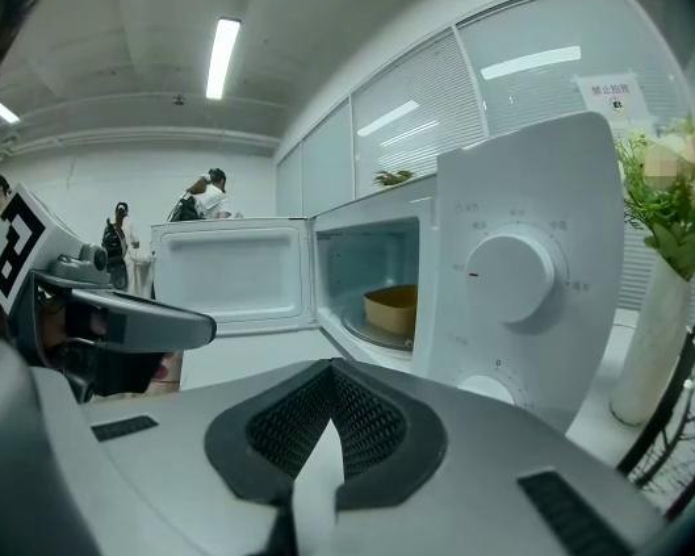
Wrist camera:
Let me check the distance from the surface at (196, 171) to the surface at (346, 356). Give it in feet. Format: JSON
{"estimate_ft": 12.3}
For this image, is the surface at (216, 260) less than 0.7 ft away from the camera? Format: JSON
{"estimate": false}
I want to know how far the surface at (315, 137) is from the surface at (431, 366). Give it in feet. Format: JSON
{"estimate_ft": 8.5}
Tell me the distance from the camera to the surface at (346, 356). Give it in feet. Format: JSON
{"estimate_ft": 1.1}
Camera distance of the surface at (431, 366)? Give it in feet. Format: JSON
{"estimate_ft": 0.4}
How far away does the surface at (196, 171) sit from the point where this was shot? Give it in feet. Format: JSON
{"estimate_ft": 8.0}
How far from the camera would you say the surface at (347, 120) is? Give it in feet. Format: JSON
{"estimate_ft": 5.1}
